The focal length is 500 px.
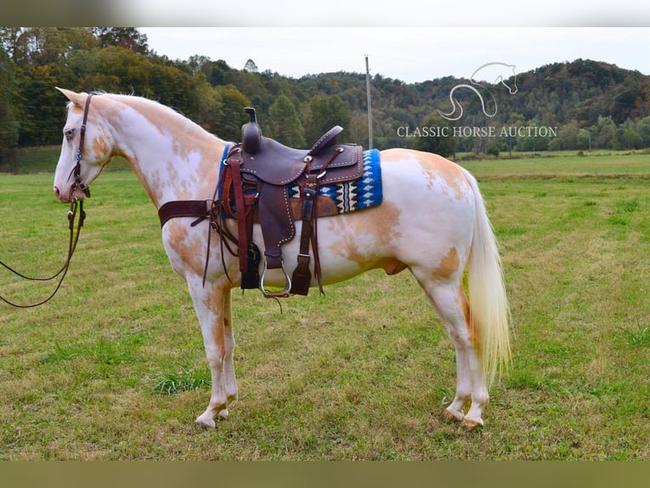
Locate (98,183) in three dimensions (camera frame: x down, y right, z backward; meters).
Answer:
(-2.35, -8.76, -19.26)

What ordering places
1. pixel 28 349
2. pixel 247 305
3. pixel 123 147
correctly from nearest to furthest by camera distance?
pixel 123 147, pixel 28 349, pixel 247 305

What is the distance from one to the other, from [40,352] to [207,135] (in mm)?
2826

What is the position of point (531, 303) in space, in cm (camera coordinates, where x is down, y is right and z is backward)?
(68, 236, -570)

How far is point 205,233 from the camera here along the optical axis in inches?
127

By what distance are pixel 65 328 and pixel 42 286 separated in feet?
6.85

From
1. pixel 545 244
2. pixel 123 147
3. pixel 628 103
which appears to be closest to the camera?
pixel 123 147

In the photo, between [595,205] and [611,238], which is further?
[595,205]

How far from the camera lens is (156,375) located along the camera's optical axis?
4.18 metres

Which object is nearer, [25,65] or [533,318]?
[533,318]

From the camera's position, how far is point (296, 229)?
311 cm

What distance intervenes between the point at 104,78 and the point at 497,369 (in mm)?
17386

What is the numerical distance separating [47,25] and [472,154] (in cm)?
1636

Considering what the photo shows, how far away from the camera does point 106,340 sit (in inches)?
194

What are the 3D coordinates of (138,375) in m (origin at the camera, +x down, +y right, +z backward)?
(1.10, -1.57, -4.19)

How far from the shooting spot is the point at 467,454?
9.79 ft

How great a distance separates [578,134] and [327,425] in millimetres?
18460

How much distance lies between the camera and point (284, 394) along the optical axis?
3.75 meters

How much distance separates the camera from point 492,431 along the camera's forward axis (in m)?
3.18

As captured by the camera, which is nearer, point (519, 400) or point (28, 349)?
point (519, 400)

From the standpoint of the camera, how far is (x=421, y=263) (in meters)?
3.11

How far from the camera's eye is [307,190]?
121 inches

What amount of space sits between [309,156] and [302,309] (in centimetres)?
295
